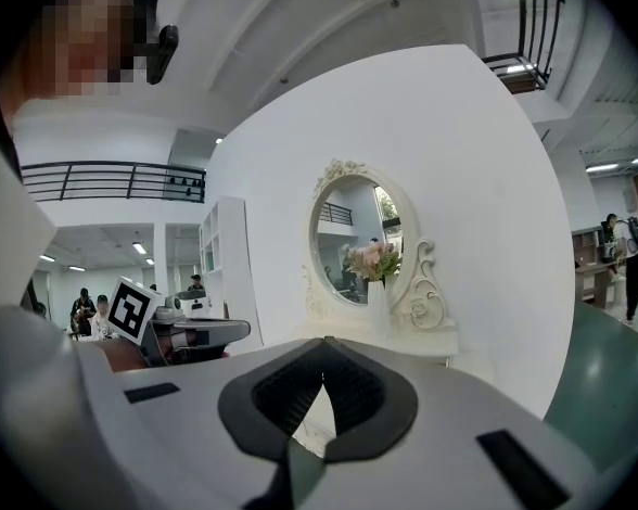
Question: Where in the image can you see any table? If it isn't there, say "null".
Answer: (411, 340)

Question: Distance of point (258, 174) from the lens in cm? Just the number.
Answer: 128.6

